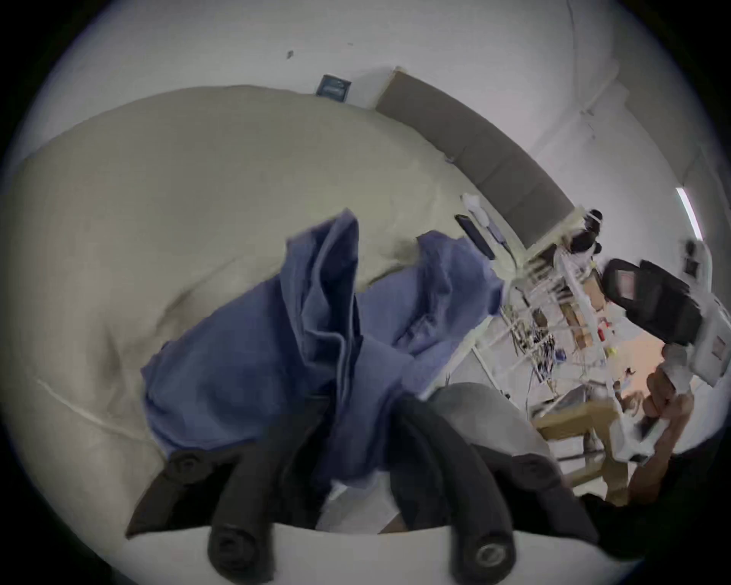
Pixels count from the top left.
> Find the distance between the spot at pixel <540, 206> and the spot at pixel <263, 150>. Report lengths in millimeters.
About 911 mm
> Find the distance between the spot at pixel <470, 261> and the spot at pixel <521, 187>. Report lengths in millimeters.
About 721 mm
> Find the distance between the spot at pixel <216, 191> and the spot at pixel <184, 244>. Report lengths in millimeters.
About 88 mm
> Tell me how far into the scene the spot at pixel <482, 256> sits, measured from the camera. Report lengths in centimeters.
About 26.6 cm
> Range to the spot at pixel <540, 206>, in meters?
About 0.612 m
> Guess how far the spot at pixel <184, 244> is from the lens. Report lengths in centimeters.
About 15.4 cm
